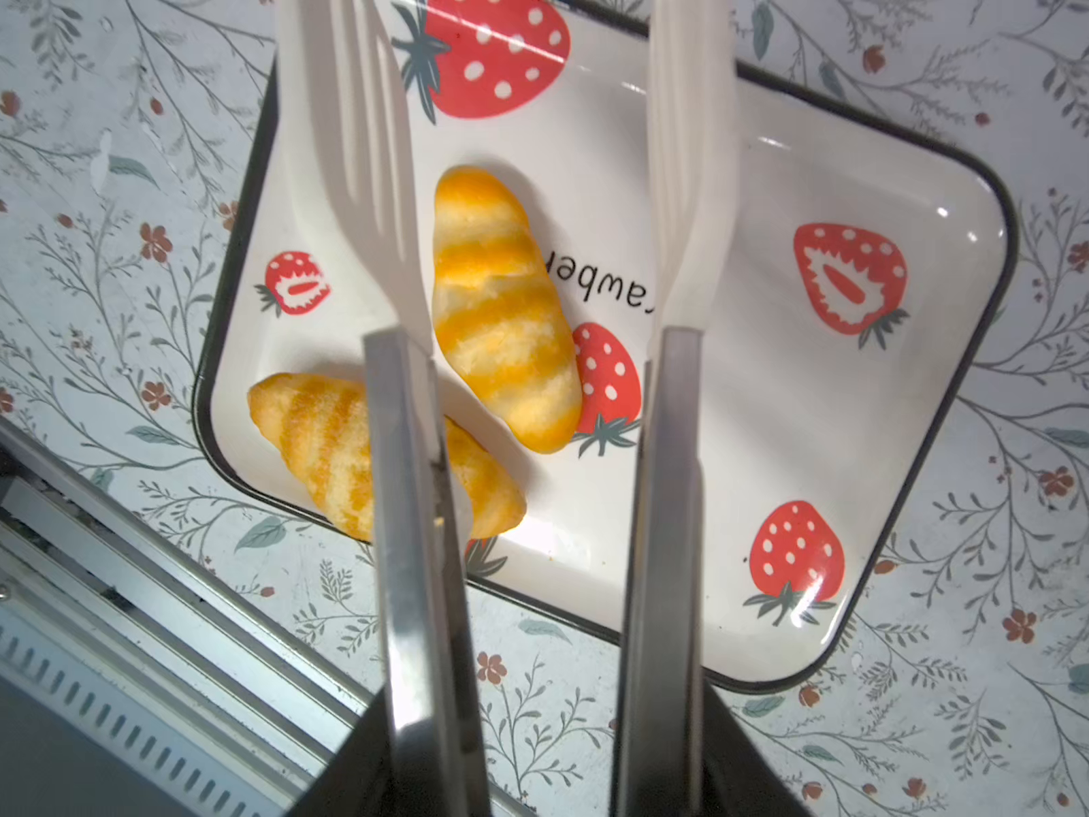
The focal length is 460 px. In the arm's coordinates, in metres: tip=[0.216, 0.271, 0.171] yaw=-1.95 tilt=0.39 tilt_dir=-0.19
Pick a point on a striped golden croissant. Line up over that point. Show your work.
Striped golden croissant: at (500, 321)
Where the gripper would land: (565, 472)
Gap right in the image ≈ -0.028 m
Gap up in the image ≈ 0.072 m
Image right, in the arm's axes = (cos(yaw), sin(yaw)) = (cos(-1.95), sin(-1.95)) = (-0.370, -0.929)
Image up, in the arm's axes = (-sin(yaw), cos(yaw)) = (0.929, -0.370)
Move = gap right × image right + gap up × image up = -0.028 × (-0.370, -0.929) + 0.072 × (0.929, -0.370) = (0.077, -0.001) m
Goal = tip + move = (0.216, 0.271) + (0.077, -0.001) = (0.293, 0.270) m
Length of the move = √(0.077² + (-0.001)²) = 0.077 m
Lined up before moving (within 0.02 m)? 0.077 ≥ 0.02, so no
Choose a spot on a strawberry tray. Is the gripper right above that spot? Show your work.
Strawberry tray: at (863, 284)
Where the gripper would land: (565, 472)
Gap right in the image ≈ 0.147 m
Gap up in the image ≈ 0.090 m
Image right, in the arm's axes = (cos(yaw), sin(yaw)) = (cos(-1.95), sin(-1.95)) = (-0.370, -0.929)
Image up, in the arm's axes = (-sin(yaw), cos(yaw)) = (0.929, -0.370)
Move = gap right × image right + gap up × image up = 0.147 × (-0.370, -0.929) + 0.090 × (0.929, -0.370) = (0.029, -0.170) m
Goal = tip + move = (0.216, 0.271) + (0.029, -0.170) = (0.245, 0.101) m
Length of the move = √(0.029² + (-0.170)²) = 0.172 m
Lined up (within 0.02 m)? 0.172 ≥ 0.02, so no
